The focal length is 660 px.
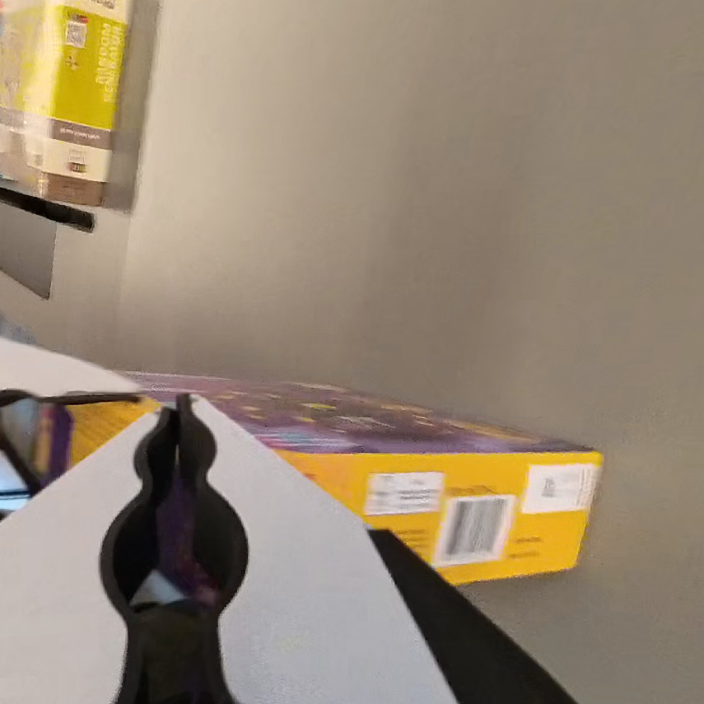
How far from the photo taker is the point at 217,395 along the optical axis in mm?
233

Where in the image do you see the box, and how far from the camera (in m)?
(458, 475), 0.211 m

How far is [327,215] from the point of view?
1.206 ft

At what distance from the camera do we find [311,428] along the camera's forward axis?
206 millimetres

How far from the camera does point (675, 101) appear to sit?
259 mm

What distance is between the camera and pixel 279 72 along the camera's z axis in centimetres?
40.3

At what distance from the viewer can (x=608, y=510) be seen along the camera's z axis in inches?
10.07

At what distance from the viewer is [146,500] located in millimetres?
97

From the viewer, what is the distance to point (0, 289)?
36.96 inches
